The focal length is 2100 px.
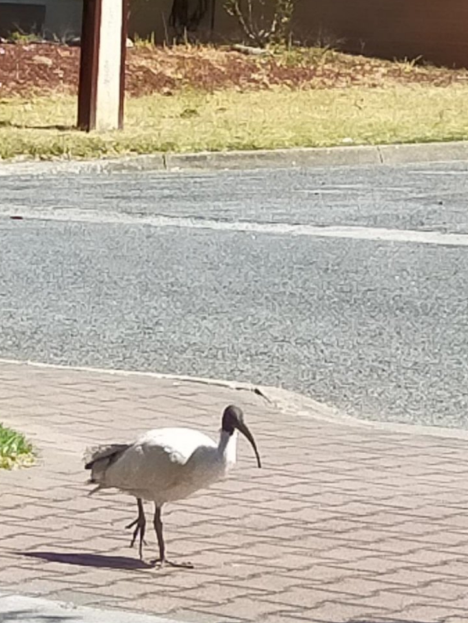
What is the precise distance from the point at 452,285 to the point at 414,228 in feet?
8.06

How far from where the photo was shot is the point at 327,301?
12122 millimetres

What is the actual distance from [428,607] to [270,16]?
2341 cm

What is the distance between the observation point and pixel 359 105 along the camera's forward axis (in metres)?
23.7

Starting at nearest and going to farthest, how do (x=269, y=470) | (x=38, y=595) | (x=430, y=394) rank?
(x=38, y=595) < (x=269, y=470) < (x=430, y=394)

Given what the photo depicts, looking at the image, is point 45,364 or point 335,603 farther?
point 45,364

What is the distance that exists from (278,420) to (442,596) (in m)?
2.81

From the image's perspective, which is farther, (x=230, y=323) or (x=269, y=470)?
(x=230, y=323)

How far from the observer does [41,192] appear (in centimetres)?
1711

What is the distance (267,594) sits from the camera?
625cm

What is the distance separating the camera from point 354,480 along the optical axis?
314 inches

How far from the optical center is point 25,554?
21.8 feet

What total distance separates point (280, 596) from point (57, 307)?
5698 mm

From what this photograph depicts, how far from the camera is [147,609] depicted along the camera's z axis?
602cm

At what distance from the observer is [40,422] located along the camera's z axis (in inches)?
343

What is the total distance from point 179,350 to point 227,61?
15.5 meters

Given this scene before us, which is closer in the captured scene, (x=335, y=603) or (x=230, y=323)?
(x=335, y=603)

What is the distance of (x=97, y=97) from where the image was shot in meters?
20.7

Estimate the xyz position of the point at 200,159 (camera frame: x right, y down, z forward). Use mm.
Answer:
(-312, -1391, 19370)

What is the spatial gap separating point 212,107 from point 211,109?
0.59ft

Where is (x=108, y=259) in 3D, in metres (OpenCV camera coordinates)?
(-0.80, -0.33, 13.40)

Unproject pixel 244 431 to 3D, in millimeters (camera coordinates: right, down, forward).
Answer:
(32, 363, 6358)

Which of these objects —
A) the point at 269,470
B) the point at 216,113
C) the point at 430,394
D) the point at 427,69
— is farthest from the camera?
the point at 427,69
